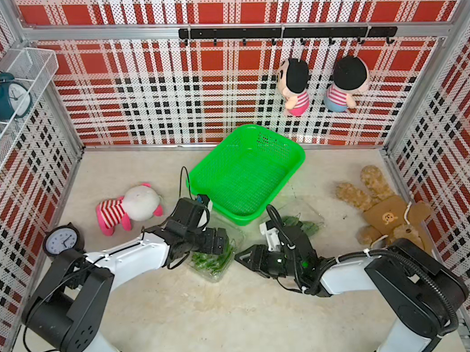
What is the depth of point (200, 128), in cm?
124.5
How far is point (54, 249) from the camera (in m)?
0.948
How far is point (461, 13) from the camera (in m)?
0.866
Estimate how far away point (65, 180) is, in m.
1.208
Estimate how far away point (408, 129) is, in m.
1.160
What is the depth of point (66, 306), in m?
0.476
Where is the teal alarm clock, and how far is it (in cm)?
(6, 98), 72.4 cm
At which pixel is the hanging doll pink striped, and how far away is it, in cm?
(292, 78), 95.6 cm
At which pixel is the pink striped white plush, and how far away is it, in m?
(142, 202), 1.001 m
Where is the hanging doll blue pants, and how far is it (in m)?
(350, 74), 0.938 m
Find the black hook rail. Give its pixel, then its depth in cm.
(330, 32), 91.0 cm
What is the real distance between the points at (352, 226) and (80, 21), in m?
0.989
